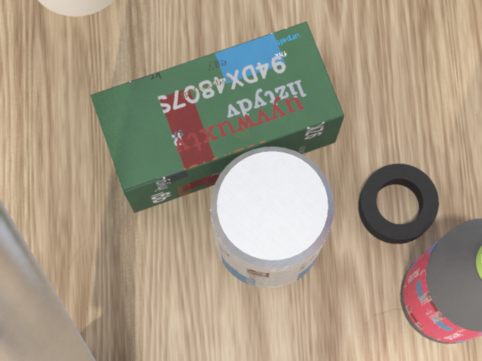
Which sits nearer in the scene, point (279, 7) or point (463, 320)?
point (463, 320)

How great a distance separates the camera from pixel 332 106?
2.216 feet

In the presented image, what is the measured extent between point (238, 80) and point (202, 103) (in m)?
0.03

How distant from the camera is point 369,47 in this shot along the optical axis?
0.76 meters

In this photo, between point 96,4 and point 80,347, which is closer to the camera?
point 80,347

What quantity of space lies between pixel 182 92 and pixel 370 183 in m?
0.14

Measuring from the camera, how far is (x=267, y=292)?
0.72 meters

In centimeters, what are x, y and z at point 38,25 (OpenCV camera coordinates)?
(-14.8, -11.4, 76.2)

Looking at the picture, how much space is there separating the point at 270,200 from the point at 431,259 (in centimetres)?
10.0

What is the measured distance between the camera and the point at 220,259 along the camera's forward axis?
72.4 centimetres

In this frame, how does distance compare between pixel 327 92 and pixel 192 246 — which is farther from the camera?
pixel 192 246

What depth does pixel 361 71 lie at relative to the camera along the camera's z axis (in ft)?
2.47

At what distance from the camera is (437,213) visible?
28.76 inches

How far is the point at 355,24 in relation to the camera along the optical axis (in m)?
0.76

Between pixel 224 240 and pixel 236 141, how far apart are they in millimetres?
80

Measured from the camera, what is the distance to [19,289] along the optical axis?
11.62 inches

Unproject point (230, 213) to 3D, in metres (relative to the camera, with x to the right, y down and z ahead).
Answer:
(-0.006, 0.019, 0.619)
